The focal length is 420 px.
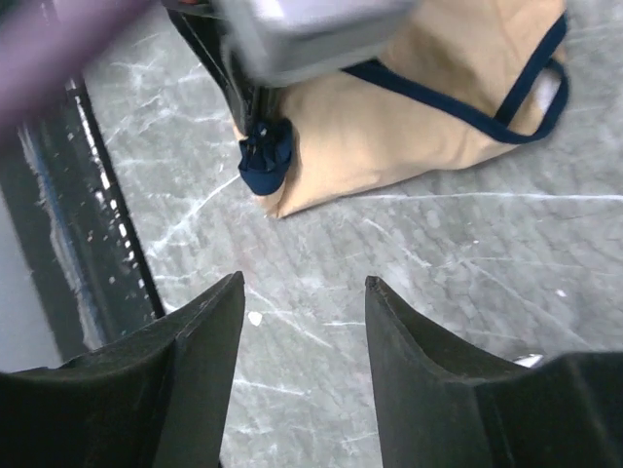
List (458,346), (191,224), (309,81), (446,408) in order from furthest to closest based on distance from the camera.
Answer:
1. (191,224)
2. (309,81)
3. (458,346)
4. (446,408)

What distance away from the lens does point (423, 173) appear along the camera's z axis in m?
0.232

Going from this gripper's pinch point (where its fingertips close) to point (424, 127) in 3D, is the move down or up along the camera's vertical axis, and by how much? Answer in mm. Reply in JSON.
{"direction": "up", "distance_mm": 73}

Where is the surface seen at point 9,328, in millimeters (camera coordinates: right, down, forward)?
(-276, 86, 387)

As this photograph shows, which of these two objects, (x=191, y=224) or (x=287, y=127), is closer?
(x=287, y=127)

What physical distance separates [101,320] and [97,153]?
13.2 cm

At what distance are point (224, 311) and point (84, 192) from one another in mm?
273

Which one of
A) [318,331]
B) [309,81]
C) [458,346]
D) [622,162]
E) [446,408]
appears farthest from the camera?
[318,331]

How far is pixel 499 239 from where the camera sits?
8.67 inches

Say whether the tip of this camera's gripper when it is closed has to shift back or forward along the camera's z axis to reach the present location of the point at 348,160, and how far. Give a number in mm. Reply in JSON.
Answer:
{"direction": "forward", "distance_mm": 83}

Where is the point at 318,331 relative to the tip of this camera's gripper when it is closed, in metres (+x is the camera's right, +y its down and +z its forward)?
(0.008, 0.043, 0.118)

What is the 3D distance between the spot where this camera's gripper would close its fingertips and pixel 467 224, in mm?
119

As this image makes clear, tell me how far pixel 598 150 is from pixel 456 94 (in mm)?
74

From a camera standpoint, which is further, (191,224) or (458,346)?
(191,224)

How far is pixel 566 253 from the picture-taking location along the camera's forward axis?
0.209 metres

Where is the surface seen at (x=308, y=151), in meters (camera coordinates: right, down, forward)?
(-0.002, -0.048, 0.246)

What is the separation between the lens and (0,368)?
0.399 metres

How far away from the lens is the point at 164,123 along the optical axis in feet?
0.982

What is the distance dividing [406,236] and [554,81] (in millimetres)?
106

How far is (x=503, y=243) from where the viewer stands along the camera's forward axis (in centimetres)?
22.0

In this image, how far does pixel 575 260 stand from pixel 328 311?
13.8 centimetres

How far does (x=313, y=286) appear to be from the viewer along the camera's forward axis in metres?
0.266

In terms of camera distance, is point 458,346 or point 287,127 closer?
point 458,346

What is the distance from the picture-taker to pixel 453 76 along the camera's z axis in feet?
0.726

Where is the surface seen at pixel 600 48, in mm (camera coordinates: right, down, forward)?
(136, -87, 194)

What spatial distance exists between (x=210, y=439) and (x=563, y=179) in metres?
0.197

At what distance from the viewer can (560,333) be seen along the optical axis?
213 millimetres
